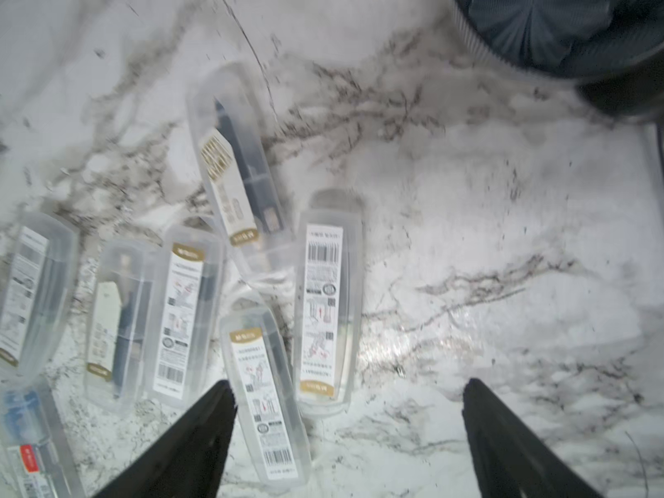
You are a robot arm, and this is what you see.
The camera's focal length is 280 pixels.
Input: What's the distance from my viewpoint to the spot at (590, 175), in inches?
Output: 6.5 inches
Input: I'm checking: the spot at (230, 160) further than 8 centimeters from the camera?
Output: yes
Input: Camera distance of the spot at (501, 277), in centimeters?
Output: 18.3 centimeters
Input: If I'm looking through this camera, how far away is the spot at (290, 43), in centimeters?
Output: 18.9 centimeters
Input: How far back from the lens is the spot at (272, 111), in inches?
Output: 7.8 inches
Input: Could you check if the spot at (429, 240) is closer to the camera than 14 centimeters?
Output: no
